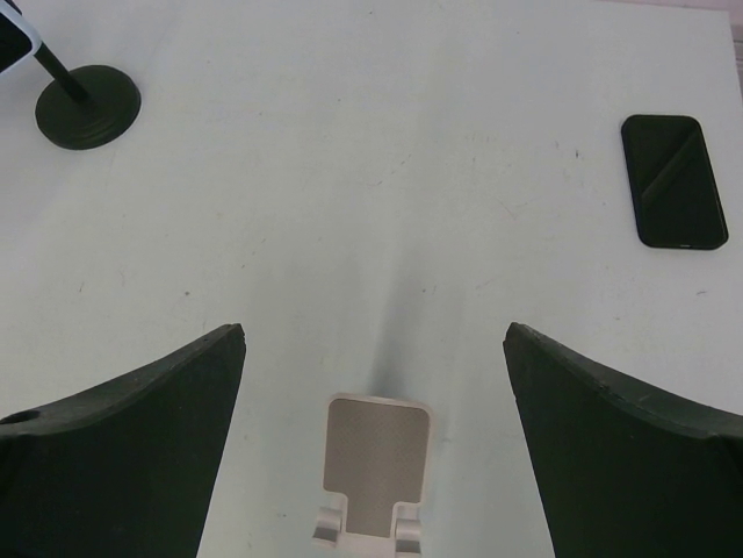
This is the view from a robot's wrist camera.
Could you tell me whether the black phone at (677, 204) would fit into a gap 3.3cm wide? -> No
How much distance separates the camera from the black stand at (91, 104)? -> 49.7cm
